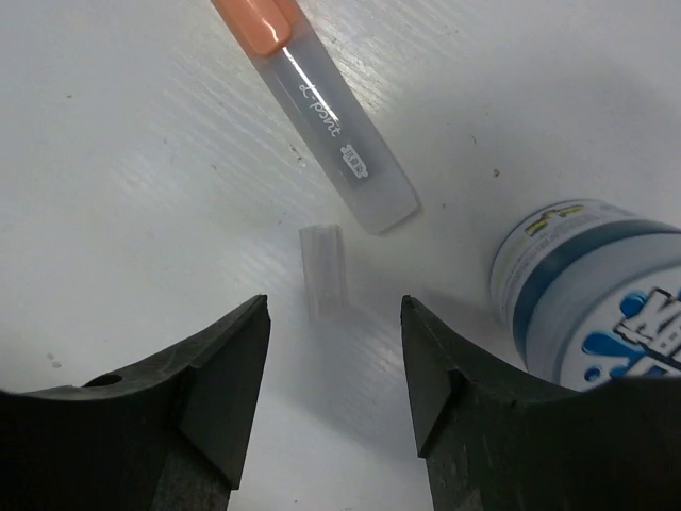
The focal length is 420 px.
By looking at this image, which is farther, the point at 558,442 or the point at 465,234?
the point at 465,234

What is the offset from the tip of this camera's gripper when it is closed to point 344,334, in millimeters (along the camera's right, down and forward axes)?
(3, 17, 34)

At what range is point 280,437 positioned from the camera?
0.202 metres

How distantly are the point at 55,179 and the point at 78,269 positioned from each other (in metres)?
0.041

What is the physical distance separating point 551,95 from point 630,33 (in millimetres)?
30

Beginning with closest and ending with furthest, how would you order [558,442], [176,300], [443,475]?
[558,442] < [443,475] < [176,300]

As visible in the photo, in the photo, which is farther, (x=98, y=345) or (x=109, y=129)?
(x=98, y=345)

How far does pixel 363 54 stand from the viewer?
15.1 centimetres

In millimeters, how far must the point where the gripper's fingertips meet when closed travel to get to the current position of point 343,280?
28

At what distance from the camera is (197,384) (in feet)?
0.265

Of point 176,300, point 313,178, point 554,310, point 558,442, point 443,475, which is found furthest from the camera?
point 176,300

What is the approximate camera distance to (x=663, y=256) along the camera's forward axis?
9.7 centimetres

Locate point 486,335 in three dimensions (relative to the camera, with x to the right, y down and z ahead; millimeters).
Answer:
(58, 35, 177)

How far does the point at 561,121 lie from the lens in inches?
5.92

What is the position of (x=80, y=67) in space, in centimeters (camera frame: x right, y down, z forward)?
(-10.6, -7.2, 16.2)

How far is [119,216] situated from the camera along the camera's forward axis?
17.8cm

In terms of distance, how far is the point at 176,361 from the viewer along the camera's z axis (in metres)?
0.087

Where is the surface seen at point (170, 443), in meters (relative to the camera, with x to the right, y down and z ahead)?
(-0.030, 0.032, 0.070)

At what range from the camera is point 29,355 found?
20.4 centimetres

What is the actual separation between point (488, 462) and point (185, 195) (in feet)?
0.501

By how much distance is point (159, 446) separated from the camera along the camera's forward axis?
2.59 inches

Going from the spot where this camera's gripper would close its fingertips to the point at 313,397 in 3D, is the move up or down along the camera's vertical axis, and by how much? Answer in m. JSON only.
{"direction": "down", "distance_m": 0.048}

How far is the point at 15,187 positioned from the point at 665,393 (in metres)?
0.228

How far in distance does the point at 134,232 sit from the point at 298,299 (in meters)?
0.077

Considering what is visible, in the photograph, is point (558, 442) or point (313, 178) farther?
point (313, 178)

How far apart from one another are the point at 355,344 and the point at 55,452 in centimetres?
14.2

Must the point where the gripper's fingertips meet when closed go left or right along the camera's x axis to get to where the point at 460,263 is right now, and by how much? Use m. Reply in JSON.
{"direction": "right", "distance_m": 0.050}
